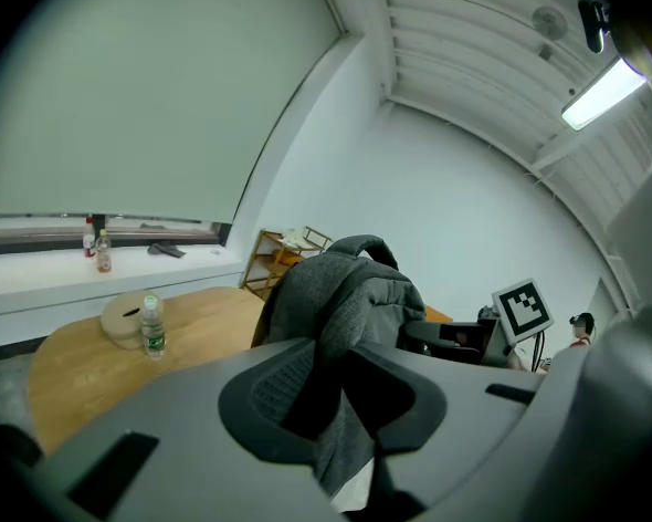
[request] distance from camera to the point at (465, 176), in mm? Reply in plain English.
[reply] Measured from the camera, the point at (465, 176) is 1596 millimeters away.
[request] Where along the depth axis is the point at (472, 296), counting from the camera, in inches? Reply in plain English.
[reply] In camera coordinates, the point at (472, 296) has a depth of 66.9 inches.
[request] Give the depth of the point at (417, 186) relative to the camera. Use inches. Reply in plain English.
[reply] The point at (417, 186) appears at a camera distance of 72.9 inches.
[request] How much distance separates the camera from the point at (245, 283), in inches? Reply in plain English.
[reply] In this image, the depth of the point at (245, 283) is roughly 61.8 inches.
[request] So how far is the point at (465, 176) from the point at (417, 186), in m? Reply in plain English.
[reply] The segment joining the point at (465, 176) and the point at (417, 186) has a length of 0.668 meters.
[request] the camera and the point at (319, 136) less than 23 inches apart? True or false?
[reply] false
